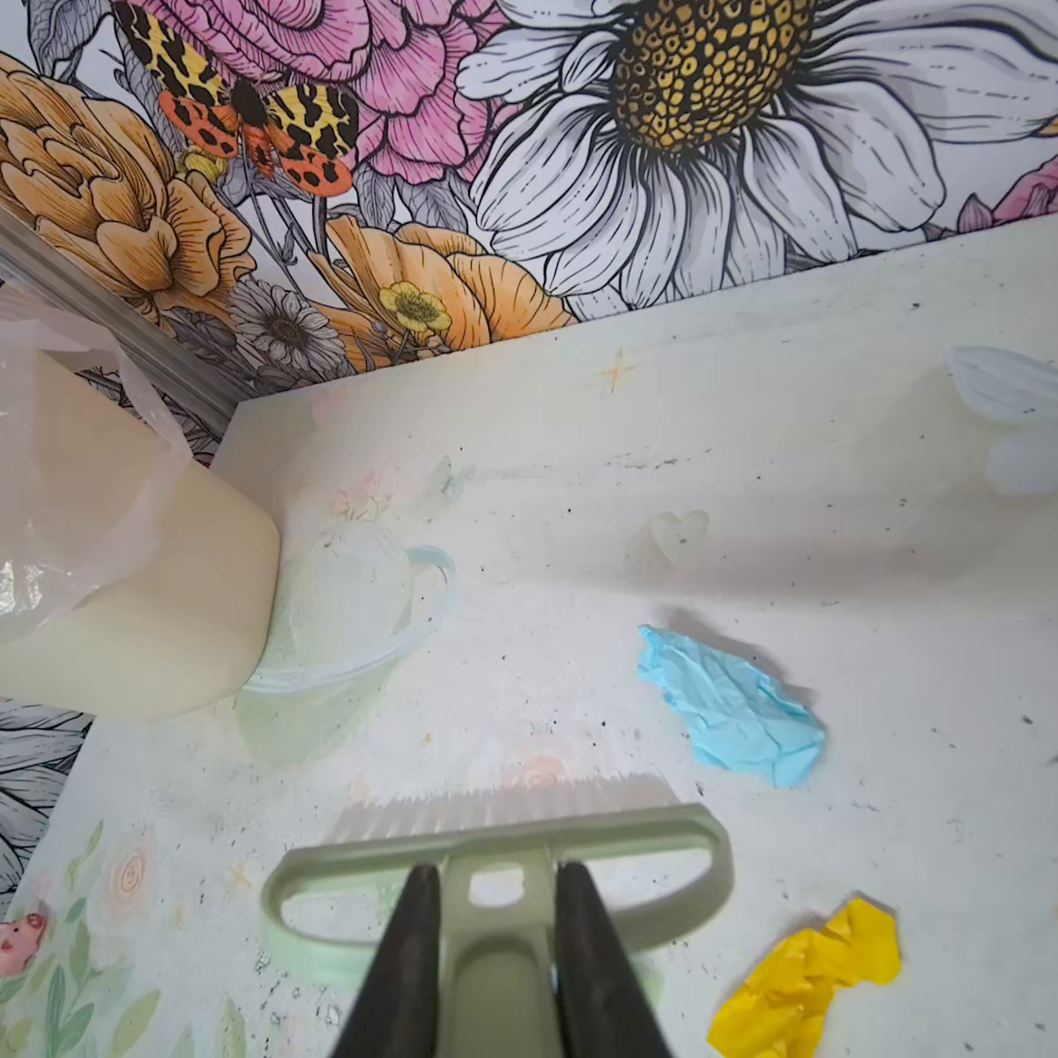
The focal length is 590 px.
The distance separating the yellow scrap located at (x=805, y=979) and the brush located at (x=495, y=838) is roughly 208 mm.
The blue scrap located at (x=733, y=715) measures 50 mm across.
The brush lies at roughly 99 mm from the camera.
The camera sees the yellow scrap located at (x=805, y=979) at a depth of 230 mm.
